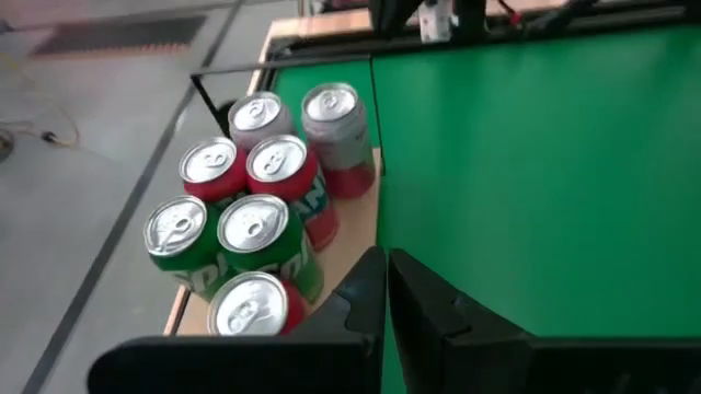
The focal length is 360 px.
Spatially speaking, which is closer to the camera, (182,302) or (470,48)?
(182,302)

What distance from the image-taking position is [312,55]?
664 millimetres

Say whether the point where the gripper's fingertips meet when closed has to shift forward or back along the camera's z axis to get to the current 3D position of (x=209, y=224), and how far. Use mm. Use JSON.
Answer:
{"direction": "forward", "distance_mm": 169}

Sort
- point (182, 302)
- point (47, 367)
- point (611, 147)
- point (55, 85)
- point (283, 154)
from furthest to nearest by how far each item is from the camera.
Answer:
1. point (55, 85)
2. point (47, 367)
3. point (611, 147)
4. point (182, 302)
5. point (283, 154)

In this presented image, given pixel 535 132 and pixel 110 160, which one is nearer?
pixel 535 132

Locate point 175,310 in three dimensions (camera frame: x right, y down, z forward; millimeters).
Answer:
(-207, 128, 411)

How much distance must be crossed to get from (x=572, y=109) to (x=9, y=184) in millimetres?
2594

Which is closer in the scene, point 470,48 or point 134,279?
point 470,48

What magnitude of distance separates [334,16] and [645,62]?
54.6 centimetres

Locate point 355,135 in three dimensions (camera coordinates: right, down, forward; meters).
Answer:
(0.002, -0.062, 0.340)

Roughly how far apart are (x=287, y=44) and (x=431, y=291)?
0.717 meters

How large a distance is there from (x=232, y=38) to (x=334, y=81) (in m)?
2.161

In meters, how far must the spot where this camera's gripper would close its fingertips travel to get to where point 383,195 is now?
0.361

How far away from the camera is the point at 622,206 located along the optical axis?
0.407 meters

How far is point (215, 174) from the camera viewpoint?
30.3 centimetres

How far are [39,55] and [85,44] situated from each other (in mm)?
374

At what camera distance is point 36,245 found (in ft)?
5.295

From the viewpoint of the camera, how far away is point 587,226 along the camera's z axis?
39.9cm

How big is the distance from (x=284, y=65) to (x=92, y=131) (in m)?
2.006

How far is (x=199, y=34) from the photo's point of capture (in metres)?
2.533

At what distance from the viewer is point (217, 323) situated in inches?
8.81

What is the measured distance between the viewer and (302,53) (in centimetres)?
67.8

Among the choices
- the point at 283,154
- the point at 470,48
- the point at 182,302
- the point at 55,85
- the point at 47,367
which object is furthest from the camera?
the point at 55,85

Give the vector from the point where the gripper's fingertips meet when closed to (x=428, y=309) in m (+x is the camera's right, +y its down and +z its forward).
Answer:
(0.004, 0.002, -0.043)

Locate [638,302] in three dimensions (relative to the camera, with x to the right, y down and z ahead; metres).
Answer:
(0.278, 0.100, 0.344)

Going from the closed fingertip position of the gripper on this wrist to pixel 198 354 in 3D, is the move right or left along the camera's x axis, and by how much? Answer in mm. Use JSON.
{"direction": "left", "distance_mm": 25}

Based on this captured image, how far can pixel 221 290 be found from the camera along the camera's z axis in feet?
0.777
